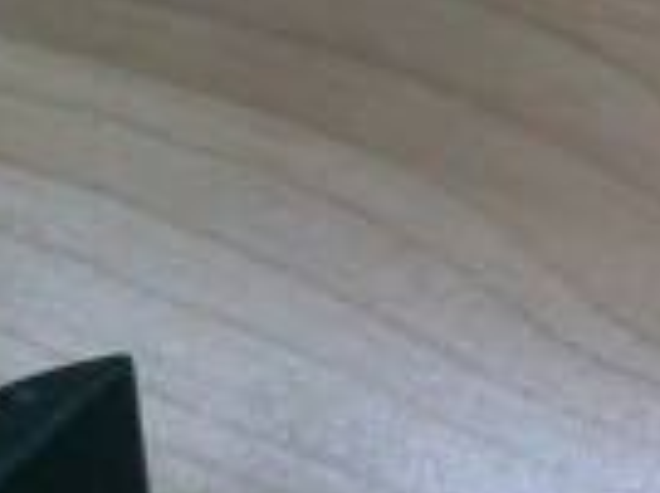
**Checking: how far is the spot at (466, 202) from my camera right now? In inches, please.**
5.9 in

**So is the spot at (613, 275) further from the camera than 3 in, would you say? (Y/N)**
Y

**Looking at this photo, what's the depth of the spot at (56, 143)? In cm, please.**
16.9 cm

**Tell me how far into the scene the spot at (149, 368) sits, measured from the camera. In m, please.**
0.146 m

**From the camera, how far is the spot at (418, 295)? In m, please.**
0.144 m

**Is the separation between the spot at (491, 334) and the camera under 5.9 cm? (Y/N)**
N

